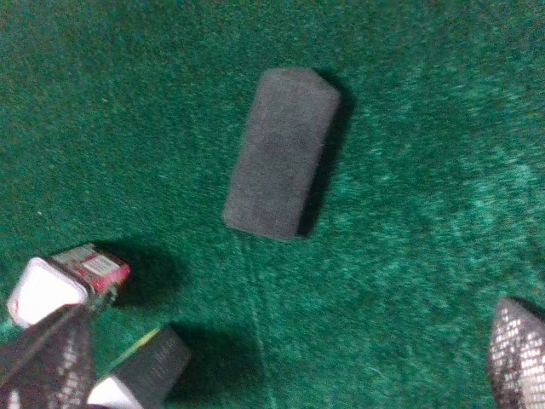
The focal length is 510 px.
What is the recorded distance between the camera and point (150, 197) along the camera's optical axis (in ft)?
1.291

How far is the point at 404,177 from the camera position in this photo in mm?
373

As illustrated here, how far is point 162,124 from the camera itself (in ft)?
1.274

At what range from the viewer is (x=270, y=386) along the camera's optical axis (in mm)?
396

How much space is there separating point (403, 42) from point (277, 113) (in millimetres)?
105

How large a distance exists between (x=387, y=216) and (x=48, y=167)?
0.261 m

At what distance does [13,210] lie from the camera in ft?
1.330

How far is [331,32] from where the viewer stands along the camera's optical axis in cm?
37.1

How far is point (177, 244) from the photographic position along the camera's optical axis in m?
0.394

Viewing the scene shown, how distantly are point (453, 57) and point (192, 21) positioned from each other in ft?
0.621

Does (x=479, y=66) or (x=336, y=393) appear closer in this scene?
(x=479, y=66)

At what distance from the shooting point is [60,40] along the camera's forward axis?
1.288 ft

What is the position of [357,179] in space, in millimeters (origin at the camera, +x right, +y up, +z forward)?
(64, 21, 377)

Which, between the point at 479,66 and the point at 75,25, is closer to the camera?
the point at 479,66

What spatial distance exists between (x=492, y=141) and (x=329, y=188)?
0.119m

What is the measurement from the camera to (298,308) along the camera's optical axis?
1.277 ft

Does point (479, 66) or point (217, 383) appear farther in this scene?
point (217, 383)

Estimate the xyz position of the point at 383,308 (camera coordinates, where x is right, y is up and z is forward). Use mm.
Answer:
(84, -74, 382)

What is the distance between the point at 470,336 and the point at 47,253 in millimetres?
327

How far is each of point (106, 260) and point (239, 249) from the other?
0.097 meters

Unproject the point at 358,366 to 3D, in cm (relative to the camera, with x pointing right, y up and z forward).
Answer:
(6.7, -11.9, 38.8)
